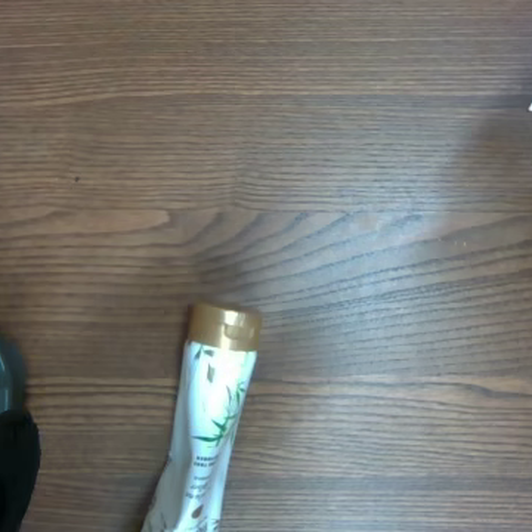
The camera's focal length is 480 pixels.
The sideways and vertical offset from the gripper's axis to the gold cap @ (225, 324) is 4 cm left and 9 cm down.
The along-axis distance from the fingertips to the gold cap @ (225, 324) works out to 18 cm.
